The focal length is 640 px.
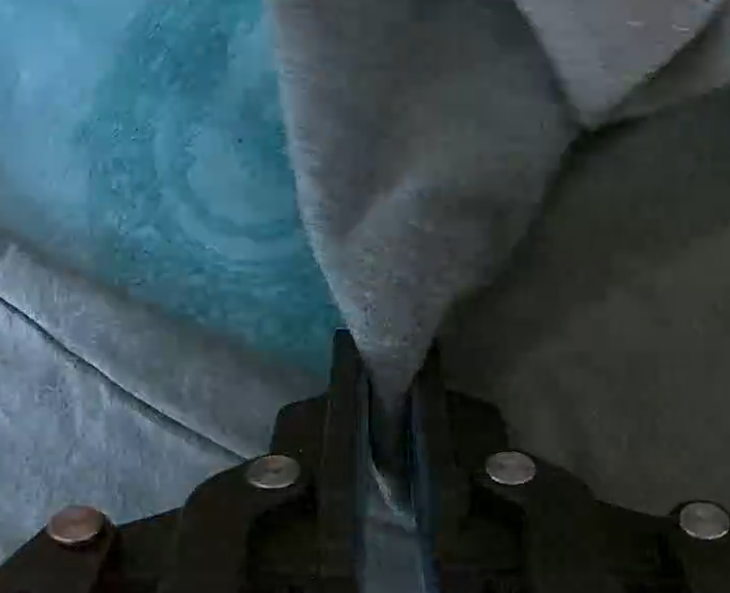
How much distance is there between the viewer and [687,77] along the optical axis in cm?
11.8

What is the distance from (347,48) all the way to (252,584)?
108 mm

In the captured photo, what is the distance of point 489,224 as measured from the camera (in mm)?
129

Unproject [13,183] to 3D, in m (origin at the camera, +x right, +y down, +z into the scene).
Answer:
(-0.130, -0.037, 0.205)

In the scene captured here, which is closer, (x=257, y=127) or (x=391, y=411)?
(x=391, y=411)

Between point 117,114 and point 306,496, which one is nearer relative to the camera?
point 306,496

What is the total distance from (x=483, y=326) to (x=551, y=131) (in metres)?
0.047

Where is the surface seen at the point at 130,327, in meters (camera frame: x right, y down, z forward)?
(-0.067, 0.011, 0.173)

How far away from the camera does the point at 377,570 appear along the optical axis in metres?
0.138

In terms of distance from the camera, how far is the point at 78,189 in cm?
19.4

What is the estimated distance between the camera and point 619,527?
0.075 meters

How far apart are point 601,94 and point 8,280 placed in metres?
0.188

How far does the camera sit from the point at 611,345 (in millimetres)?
136

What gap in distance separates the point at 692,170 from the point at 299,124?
3.68 inches

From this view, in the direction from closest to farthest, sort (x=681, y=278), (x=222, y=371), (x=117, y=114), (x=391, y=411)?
1. (x=391, y=411)
2. (x=681, y=278)
3. (x=222, y=371)
4. (x=117, y=114)

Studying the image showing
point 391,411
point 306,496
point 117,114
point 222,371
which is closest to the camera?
point 306,496

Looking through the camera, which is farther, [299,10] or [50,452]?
[50,452]

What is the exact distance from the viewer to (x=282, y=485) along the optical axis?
0.082 meters

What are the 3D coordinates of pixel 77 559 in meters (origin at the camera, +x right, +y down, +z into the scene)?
(-0.035, 0.034, 0.068)

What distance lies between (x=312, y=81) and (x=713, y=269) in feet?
0.331

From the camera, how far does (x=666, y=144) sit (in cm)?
13.8

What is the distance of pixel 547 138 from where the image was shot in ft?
0.433

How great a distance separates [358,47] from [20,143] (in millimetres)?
151
